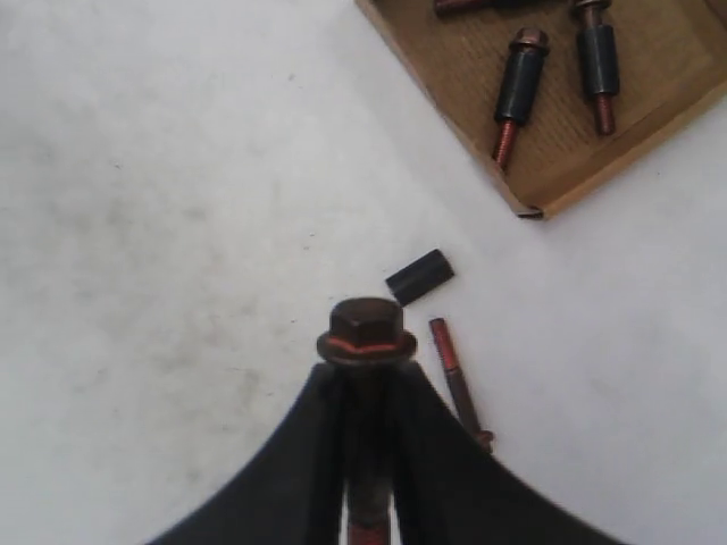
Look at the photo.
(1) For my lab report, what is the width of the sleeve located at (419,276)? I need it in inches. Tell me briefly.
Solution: My estimate is 0.7 inches.
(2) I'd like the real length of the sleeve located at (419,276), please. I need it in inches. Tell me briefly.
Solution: It comes to about 1.3 inches.
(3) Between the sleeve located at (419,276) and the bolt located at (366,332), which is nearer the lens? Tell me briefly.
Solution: Going with the bolt.
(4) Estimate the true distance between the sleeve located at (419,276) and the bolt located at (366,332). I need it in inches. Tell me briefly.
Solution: The distance is about 7.2 inches.
